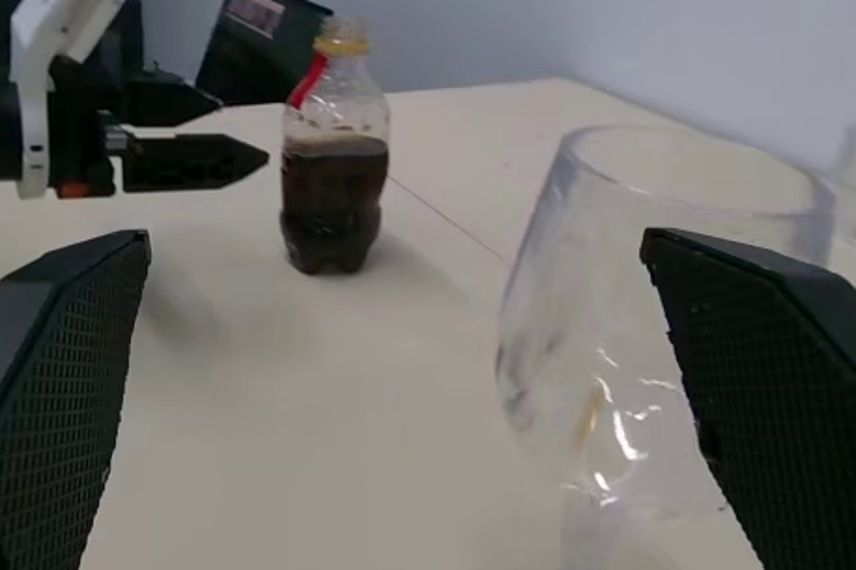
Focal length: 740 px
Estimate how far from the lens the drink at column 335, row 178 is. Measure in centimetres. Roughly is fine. About 41 cm.
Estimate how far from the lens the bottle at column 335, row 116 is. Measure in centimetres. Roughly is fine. About 41 cm.
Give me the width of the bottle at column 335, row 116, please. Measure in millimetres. About 60 mm.
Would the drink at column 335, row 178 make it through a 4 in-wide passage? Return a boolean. True
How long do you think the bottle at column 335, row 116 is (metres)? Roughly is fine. About 0.15 m.
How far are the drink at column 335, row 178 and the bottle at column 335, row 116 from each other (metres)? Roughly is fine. About 0.03 m.
